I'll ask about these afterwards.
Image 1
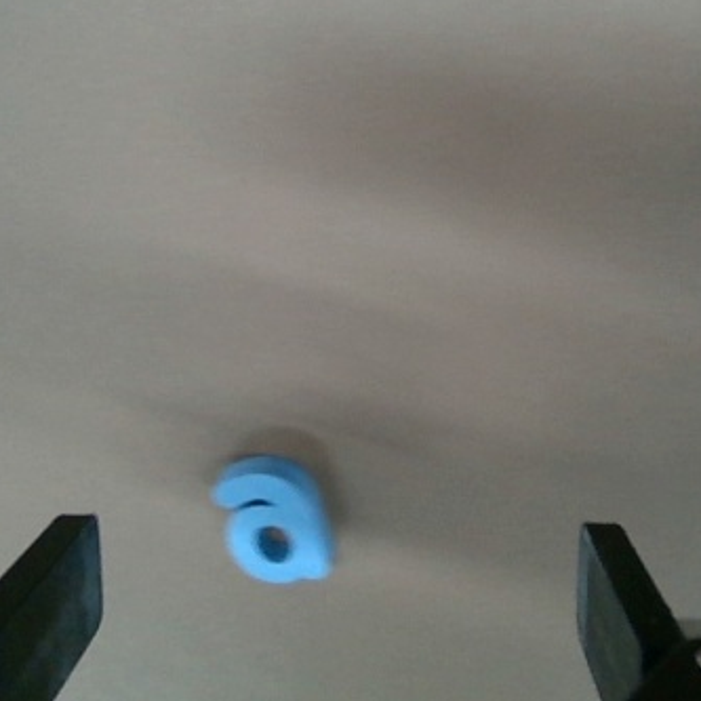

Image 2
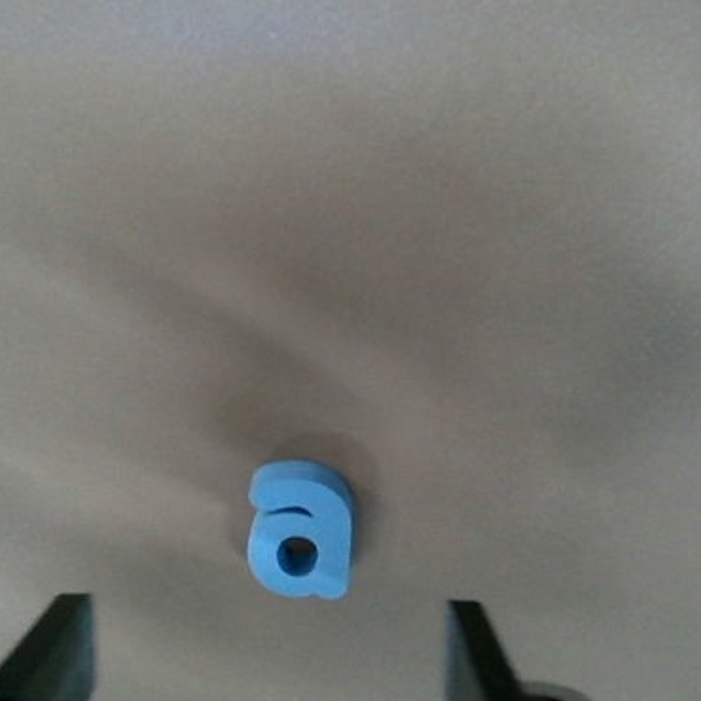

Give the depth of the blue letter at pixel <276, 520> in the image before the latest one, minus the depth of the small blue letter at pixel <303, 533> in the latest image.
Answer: 35 millimetres
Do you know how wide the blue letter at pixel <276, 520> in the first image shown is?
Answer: around 26 millimetres
